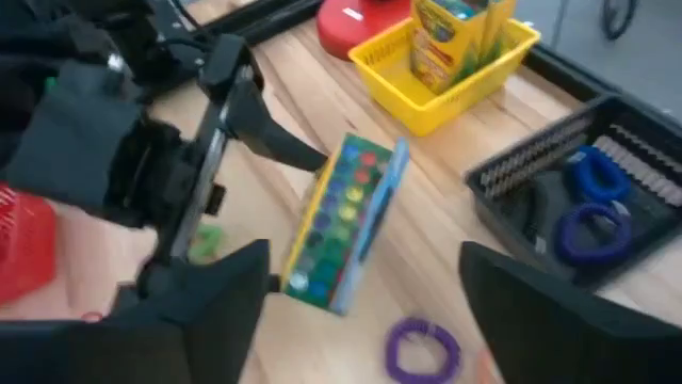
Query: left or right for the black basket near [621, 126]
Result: right
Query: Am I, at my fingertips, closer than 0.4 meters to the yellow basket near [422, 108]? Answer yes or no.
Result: Yes
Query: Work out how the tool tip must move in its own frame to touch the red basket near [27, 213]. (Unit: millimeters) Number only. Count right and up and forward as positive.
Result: [-302, -75, 197]
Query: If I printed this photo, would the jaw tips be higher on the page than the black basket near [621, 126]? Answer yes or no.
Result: No
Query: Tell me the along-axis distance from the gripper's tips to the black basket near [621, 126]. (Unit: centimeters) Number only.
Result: 19.2
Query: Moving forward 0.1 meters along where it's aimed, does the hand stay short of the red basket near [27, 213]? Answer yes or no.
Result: Yes
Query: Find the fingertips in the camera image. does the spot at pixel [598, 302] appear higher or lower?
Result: Lower
